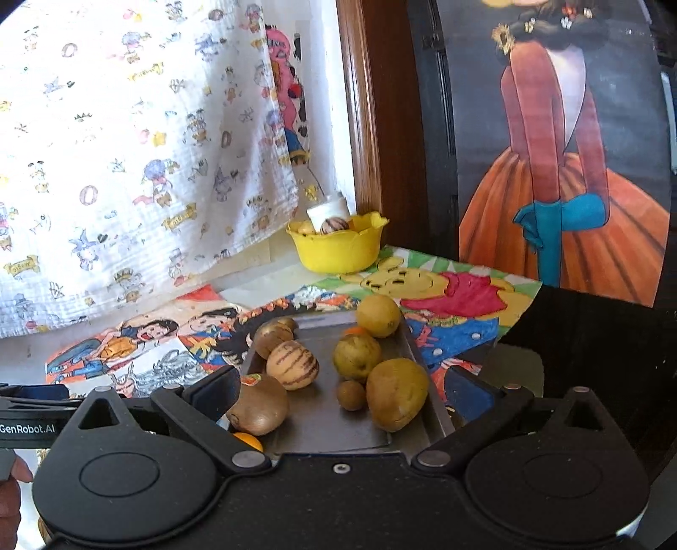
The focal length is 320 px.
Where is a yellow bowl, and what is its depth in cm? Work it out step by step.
Pixel: (349, 251)
Edge pixels: (297, 250), (380, 240)
Span in pixels = sqrt((380 - 297)^2 + (250 - 240)^2) = 84 px
Real span ≈ 16.5 cm
Distance from the camera = focal length * real span / span in pixels = 320 * 16.5 / 84 = 62.9 cm
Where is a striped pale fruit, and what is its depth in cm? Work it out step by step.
Pixel: (292, 365)
Edge pixels: (273, 350), (312, 381)
Span in pixels = sqrt((312 - 273)^2 + (381 - 350)^2) = 50 px
Real span ≈ 5.0 cm
Distance from the camera = focal length * real span / span in pixels = 320 * 5.0 / 50 = 32.0 cm
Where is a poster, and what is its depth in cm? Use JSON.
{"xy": [560, 117], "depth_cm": 52.5}
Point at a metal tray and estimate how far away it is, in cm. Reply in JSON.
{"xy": [316, 424], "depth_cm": 27.1}
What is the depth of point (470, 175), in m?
0.75
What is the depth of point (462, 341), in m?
0.35
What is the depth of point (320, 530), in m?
0.04
